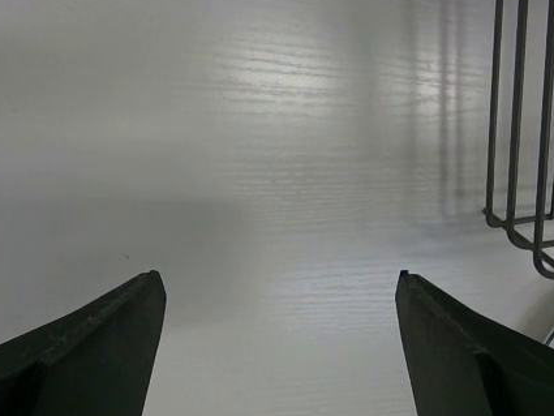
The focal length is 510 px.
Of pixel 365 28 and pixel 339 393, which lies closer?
pixel 365 28

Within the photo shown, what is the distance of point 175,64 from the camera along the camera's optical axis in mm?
239

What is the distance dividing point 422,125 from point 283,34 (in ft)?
0.289

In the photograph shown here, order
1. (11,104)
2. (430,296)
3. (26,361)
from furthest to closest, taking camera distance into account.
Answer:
(11,104), (430,296), (26,361)

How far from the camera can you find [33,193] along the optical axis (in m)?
0.238

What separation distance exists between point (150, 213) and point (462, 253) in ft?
0.581

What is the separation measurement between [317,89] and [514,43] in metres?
0.113

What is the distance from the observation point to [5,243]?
9.48 inches

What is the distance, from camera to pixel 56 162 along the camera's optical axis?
0.780ft

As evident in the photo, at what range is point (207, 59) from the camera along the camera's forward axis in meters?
0.241

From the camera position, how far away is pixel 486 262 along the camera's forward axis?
0.299m

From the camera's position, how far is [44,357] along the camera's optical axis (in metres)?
0.086

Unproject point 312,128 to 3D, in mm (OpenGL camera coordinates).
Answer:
(18, 40, -259)

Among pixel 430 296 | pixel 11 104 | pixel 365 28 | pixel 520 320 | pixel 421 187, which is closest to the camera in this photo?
pixel 430 296

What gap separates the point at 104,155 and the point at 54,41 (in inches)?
2.09

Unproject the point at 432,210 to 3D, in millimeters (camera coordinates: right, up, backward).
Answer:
(87, -1, -284)

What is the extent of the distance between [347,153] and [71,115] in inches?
5.26

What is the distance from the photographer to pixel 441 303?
0.371 ft

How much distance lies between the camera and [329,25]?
249 millimetres

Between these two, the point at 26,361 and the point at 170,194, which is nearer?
the point at 26,361

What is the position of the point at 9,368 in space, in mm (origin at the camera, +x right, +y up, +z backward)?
(-42, -25, -81)

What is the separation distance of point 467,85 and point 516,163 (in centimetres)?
5.0
